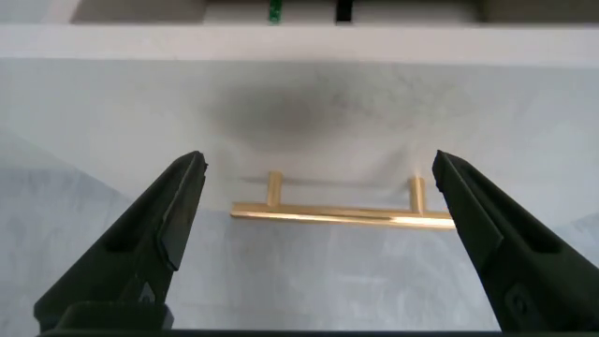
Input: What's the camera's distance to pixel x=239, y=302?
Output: About 43.1 centimetres.
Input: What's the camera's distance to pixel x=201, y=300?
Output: About 43.6 centimetres.
